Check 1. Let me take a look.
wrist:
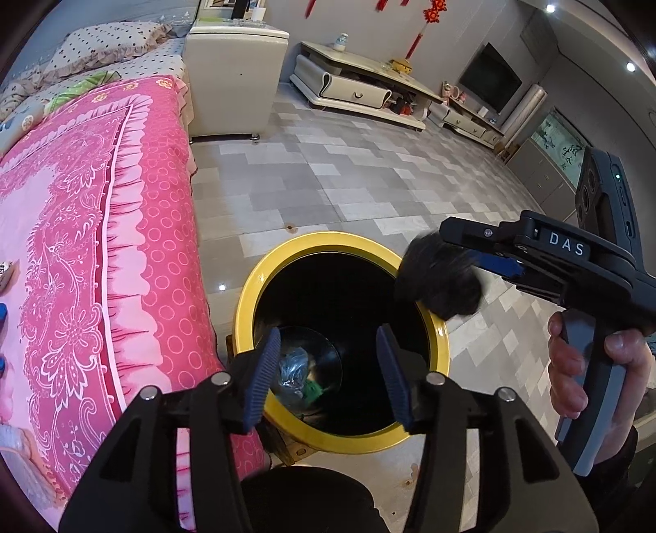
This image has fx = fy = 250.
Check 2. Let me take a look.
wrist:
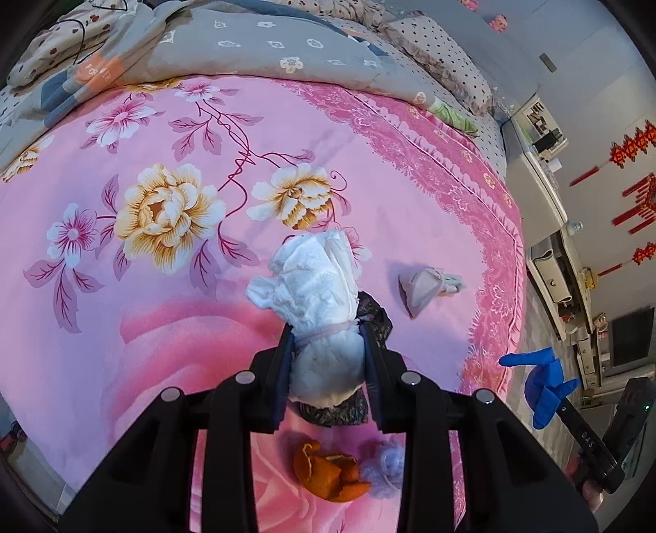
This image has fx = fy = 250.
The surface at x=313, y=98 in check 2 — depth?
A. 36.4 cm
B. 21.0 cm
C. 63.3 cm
A.

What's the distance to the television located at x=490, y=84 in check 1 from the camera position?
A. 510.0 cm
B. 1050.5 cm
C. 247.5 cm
C.

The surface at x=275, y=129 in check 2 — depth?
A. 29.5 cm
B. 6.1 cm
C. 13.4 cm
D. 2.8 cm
A.

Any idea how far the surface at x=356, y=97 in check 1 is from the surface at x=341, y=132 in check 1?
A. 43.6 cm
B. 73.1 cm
A.

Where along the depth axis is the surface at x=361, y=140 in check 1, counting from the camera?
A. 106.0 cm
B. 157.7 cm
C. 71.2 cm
B.

